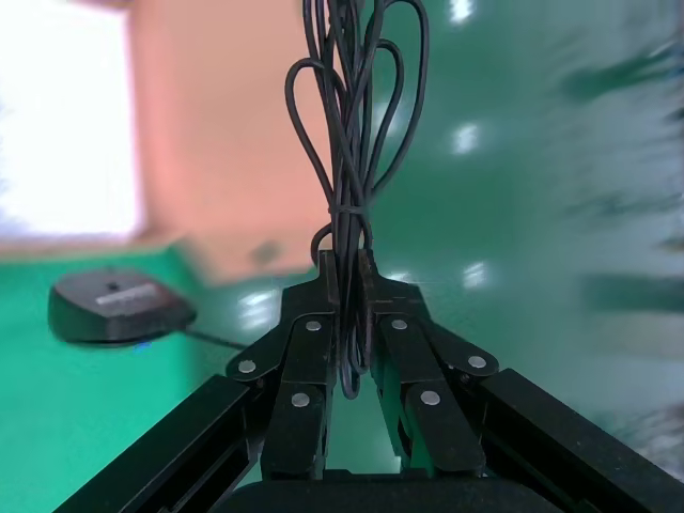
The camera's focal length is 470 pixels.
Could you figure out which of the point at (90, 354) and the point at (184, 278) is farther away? The point at (184, 278) is further.
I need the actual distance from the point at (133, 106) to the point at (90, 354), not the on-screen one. approx 24.0 centimeters
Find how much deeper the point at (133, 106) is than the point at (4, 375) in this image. by 8.6 centimeters
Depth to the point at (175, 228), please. Approximately 46.6 centimeters.
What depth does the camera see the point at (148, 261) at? 44.8 centimeters, roughly.
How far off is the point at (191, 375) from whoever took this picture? Estimated at 48.0 centimeters.
